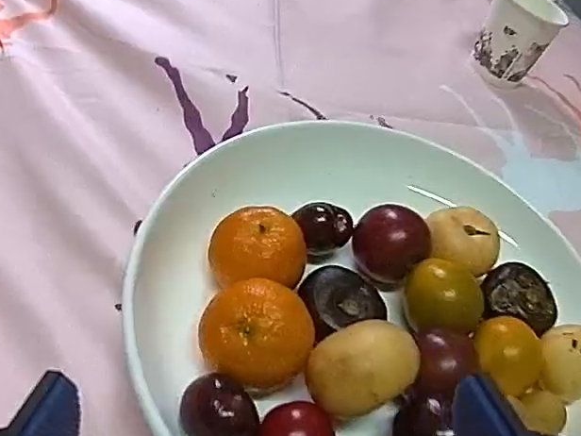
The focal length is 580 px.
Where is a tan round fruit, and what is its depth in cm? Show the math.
Position in the image: (360, 366)
Endpoints: (311, 394), (413, 339)
Size in the image = sqrt((413 - 311)^2 + (394 - 339)^2) = 116 px
Actual size ≈ 4.4 cm
Depth = focal length * actual size / size in the image = 580 * 4.4 / 116 = 22.0 cm
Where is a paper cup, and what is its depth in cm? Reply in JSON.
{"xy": [523, 22], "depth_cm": 43.2}
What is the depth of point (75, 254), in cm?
27.5
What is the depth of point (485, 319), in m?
0.284
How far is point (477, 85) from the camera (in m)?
0.472
